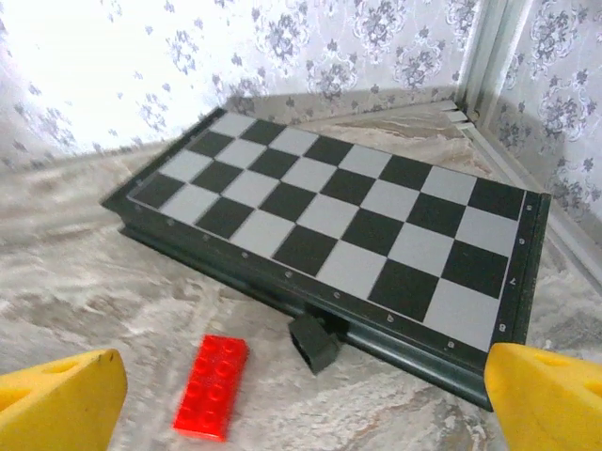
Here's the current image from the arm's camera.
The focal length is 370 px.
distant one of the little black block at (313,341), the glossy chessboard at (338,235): The glossy chessboard
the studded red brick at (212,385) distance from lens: 0.24 m
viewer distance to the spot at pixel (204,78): 0.44 m
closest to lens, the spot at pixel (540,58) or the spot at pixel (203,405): The spot at pixel (203,405)
